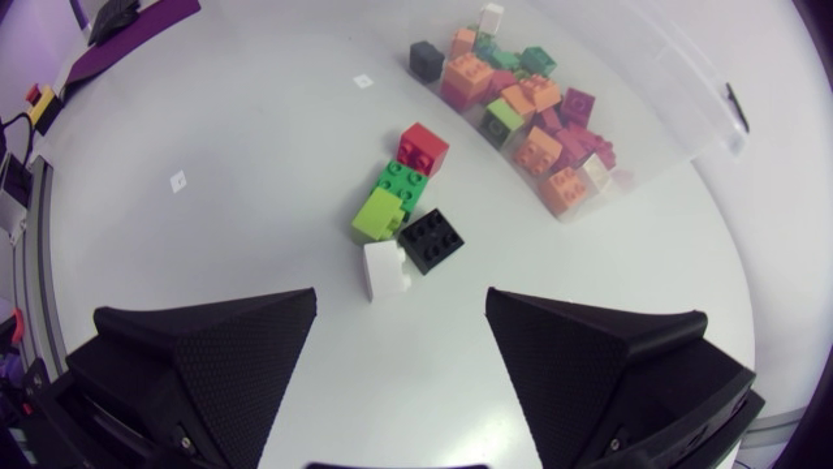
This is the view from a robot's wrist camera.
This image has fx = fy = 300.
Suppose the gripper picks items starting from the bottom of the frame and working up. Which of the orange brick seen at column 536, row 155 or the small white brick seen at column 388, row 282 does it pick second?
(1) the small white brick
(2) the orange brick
(2)
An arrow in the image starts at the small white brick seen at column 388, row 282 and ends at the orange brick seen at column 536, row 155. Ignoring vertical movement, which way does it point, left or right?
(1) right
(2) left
(1)
